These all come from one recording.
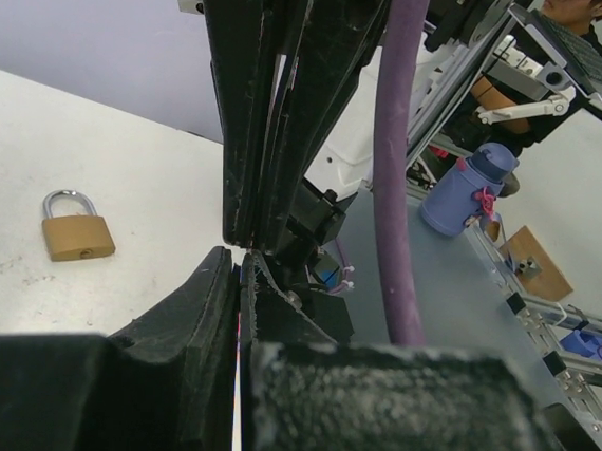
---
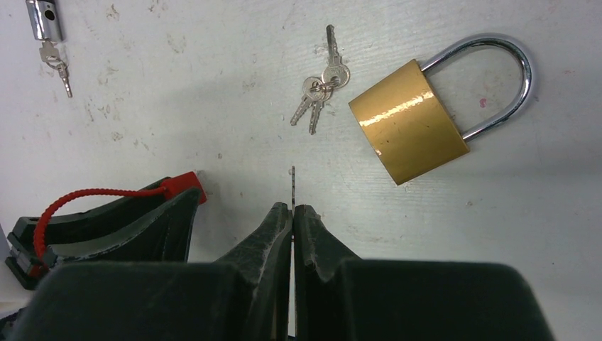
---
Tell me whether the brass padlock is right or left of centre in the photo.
right
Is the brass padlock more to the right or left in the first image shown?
left
